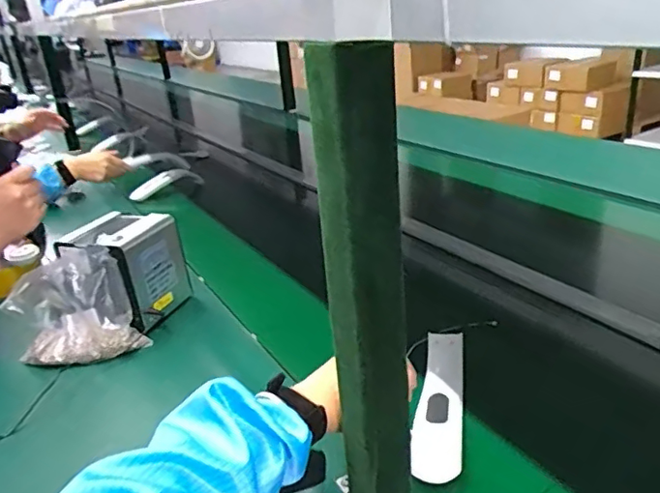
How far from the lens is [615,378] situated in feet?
2.218

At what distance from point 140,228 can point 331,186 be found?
1.768ft

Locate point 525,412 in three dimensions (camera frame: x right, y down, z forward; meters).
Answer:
(0.231, 0.196, 0.663)

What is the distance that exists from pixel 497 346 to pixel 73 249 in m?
0.584

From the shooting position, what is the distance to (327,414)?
48.6cm

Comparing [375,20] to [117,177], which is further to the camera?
[117,177]

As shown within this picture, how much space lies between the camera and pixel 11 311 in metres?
0.759

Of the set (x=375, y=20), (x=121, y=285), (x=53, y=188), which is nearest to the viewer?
(x=375, y=20)

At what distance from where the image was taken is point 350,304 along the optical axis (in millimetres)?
409

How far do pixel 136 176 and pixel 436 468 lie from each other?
1.350m

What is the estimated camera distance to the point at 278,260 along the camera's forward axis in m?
2.056

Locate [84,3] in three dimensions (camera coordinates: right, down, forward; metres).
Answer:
(-0.697, -0.692, 1.656)

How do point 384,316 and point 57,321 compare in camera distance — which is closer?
point 384,316

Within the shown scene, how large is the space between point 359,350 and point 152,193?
115.6 centimetres

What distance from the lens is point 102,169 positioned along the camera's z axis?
145.4 cm

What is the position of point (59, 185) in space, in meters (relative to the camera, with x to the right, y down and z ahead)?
(-0.650, -0.147, 1.386)

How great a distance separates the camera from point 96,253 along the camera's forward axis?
30.52 inches

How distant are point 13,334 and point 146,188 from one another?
0.641 meters

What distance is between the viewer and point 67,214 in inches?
57.92

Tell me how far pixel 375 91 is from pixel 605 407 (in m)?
0.528

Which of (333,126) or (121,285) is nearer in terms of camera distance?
(333,126)

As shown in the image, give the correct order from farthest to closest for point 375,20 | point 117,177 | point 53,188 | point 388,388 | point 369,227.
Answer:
1. point 117,177
2. point 53,188
3. point 388,388
4. point 369,227
5. point 375,20

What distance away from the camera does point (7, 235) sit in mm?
871
